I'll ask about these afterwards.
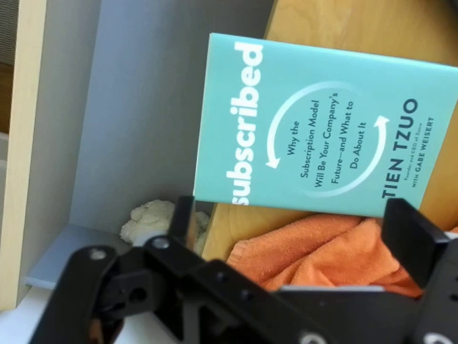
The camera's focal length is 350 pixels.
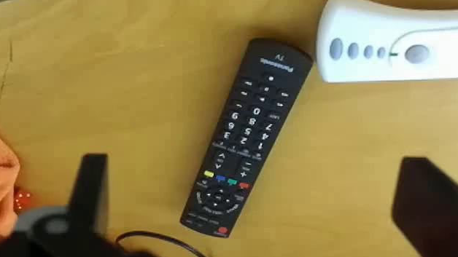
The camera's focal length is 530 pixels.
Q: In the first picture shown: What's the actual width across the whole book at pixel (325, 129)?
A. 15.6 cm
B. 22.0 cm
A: A. 15.6 cm
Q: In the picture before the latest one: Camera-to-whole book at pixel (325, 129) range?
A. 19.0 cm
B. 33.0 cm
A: B. 33.0 cm
